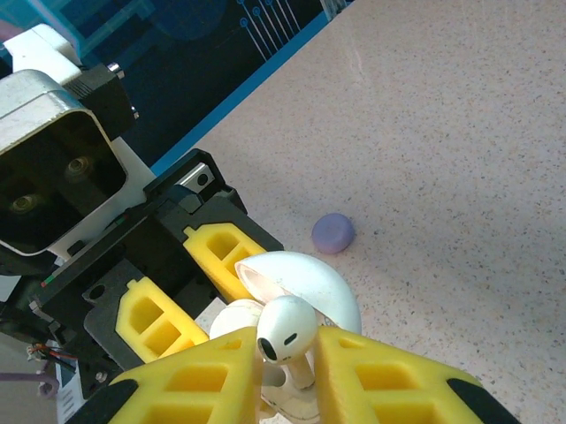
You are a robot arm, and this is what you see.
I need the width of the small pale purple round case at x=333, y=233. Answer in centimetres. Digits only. 5.0
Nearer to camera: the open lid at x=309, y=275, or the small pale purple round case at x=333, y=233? open lid
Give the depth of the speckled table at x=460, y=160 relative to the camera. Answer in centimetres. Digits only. 39.3
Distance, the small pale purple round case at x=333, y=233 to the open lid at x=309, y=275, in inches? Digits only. 11.7
